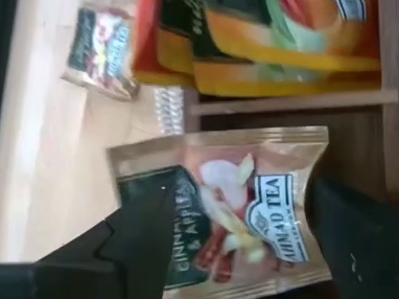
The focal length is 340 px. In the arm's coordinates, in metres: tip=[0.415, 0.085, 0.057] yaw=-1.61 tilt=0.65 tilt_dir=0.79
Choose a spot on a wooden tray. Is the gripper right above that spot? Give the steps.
Wooden tray: pixel (362, 118)
Going straight down, the gripper lands at: (240, 185)
Offset right in the picture: about 0.037 m
Offset up in the picture: about 0.020 m
Picture right, in the arm's axes = (cos(yaw), sin(yaw)) = (cos(-1.61), sin(-1.61)) = (-0.039, -0.999)
Picture up, in the arm's axes = (-sin(yaw), cos(yaw)) = (0.999, -0.039)
Move = offset right * picture right + offset up * picture up = 0.037 * (-0.039, -0.999) + 0.020 * (0.999, -0.039) = (0.019, -0.038) m
Goal = tip + move = (0.415, 0.085) + (0.019, -0.038) = (0.434, 0.047) m
Length of the move = sqrt(0.019^2 + (-0.038)^2) = 0.042 m
Lined up (within 0.02 m)? 0.042 >= 0.02, so no
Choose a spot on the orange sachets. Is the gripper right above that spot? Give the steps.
Orange sachets: pixel (264, 13)
Going straight down, the gripper lands at: (240, 185)
Offset right in the picture: about 0.012 m
Offset up in the picture: about 0.054 m
Picture right, in the arm's axes = (cos(yaw), sin(yaw)) = (cos(-1.61), sin(-1.61)) = (-0.039, -0.999)
Picture up, in the arm's axes = (-sin(yaw), cos(yaw)) = (0.999, -0.039)
Move = offset right * picture right + offset up * picture up = 0.012 * (-0.039, -0.999) + 0.054 * (0.999, -0.039) = (0.053, -0.014) m
Goal = tip + move = (0.415, 0.085) + (0.053, -0.014) = (0.468, 0.071) m
Length of the move = sqrt(0.053^2 + (-0.014)^2) = 0.055 m
Lined up (within 0.02 m)? 0.055 >= 0.02, so no
